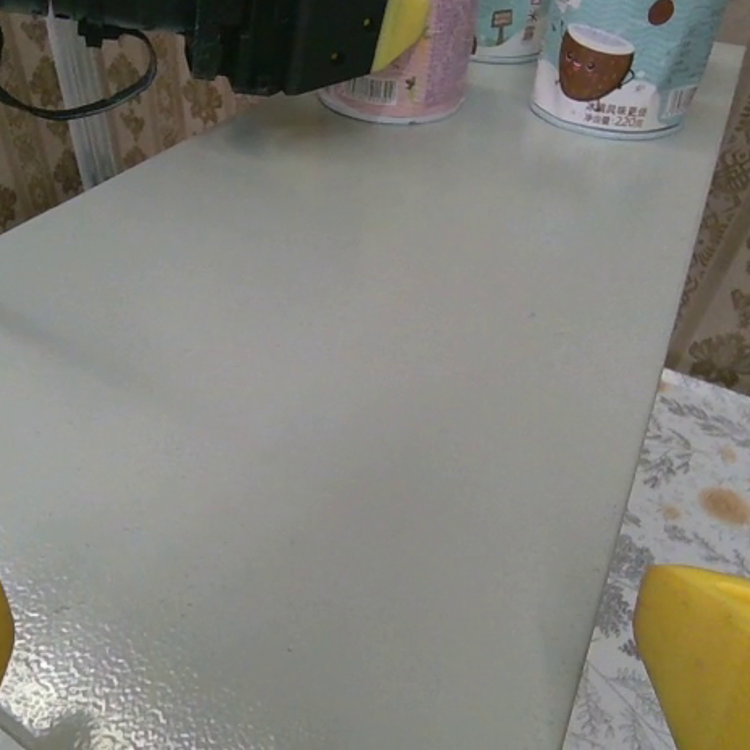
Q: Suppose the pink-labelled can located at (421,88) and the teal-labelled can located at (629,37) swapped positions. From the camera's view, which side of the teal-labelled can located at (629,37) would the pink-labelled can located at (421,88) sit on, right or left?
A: Right.
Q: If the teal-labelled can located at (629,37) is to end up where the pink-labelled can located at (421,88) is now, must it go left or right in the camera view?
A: Left.
